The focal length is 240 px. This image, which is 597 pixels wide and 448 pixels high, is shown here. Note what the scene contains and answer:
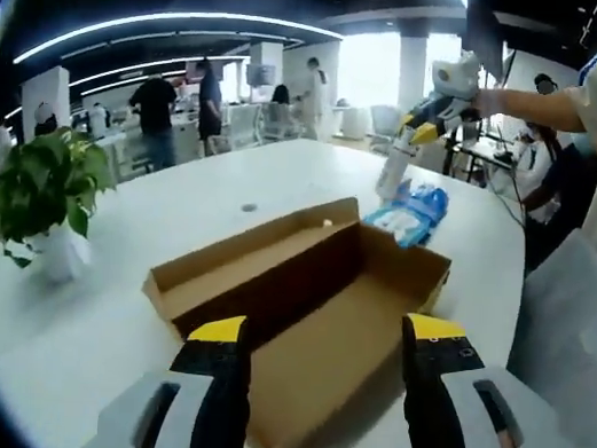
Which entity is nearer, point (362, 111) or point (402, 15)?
point (402, 15)

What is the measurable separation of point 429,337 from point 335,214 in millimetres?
323

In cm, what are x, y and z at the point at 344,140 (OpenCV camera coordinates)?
(90.1, -168.3, 460.7)

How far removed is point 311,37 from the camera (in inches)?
182.80

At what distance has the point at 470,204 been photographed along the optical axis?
0.59 m

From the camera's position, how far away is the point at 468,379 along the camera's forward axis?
1.96 inches

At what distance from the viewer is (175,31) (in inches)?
125.47

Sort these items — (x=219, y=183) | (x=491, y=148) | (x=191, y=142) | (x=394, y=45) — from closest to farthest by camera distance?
1. (x=219, y=183)
2. (x=491, y=148)
3. (x=191, y=142)
4. (x=394, y=45)

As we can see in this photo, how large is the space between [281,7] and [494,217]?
16.300 ft

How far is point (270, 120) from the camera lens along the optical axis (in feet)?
9.76

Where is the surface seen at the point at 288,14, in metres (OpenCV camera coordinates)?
(-0.358, -4.071, 3.424)

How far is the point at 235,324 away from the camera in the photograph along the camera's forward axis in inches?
3.97

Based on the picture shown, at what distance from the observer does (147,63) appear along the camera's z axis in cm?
398.4

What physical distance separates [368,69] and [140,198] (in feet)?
17.87

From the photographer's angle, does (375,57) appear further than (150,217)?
Yes

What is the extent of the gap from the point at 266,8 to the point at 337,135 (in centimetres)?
310.0

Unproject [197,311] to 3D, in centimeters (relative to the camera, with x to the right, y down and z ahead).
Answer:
(-10.2, 8.6, 21.5)

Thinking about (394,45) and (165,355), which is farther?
(394,45)

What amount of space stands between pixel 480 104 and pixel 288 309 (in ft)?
1.53

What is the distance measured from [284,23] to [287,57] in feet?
6.68

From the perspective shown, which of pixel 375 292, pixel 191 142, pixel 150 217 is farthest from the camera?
pixel 191 142

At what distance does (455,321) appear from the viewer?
27.2 centimetres

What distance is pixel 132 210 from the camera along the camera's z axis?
593mm
